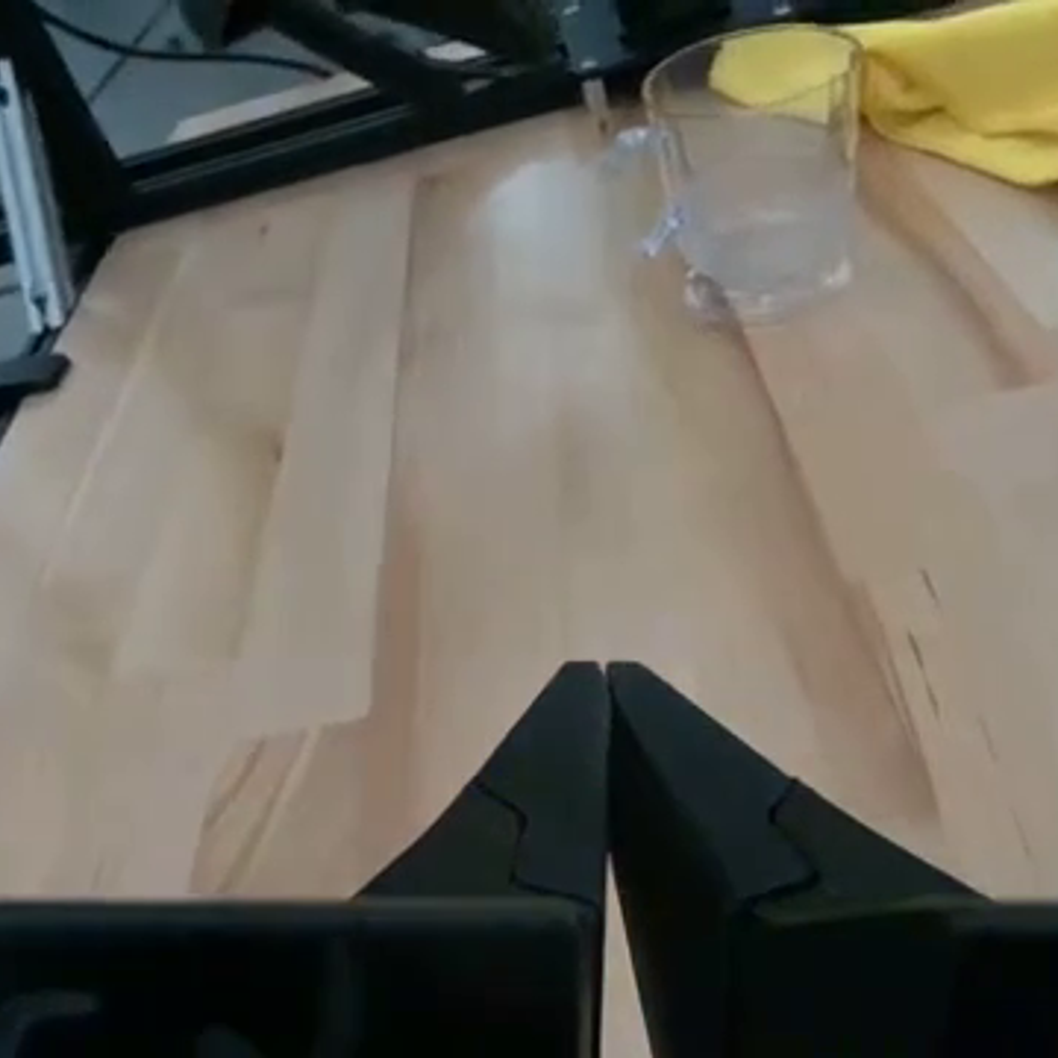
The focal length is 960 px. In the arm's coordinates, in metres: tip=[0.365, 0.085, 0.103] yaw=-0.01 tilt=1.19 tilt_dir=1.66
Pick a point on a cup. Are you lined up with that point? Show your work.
Cup: at (759, 192)
Where the gripper would land if it went straight down: below the image
Error right in the image ≈ 0.057 m
Error up in the image ≈ 0.265 m
Image right, in the arm's axes = (cos(yaw), sin(yaw)) = (cos(-0.01), sin(-0.01)) = (1.000, -0.010)
Image up, in the arm's axes = (-sin(yaw), cos(yaw)) = (0.010, 1.000)
Move = error right × image right + error up × image up = 0.057 × (1.000, -0.010) + 0.265 × (0.010, 1.000) = (0.060, 0.264) m
Goal = tip + move = (0.365, 0.085) + (0.060, 0.264) = (0.425, 0.349) m
Length of the move = √(0.060² + 0.264²) = 0.271 m
Lined up (within 0.02 m)? 0.271 ≥ 0.02, so no
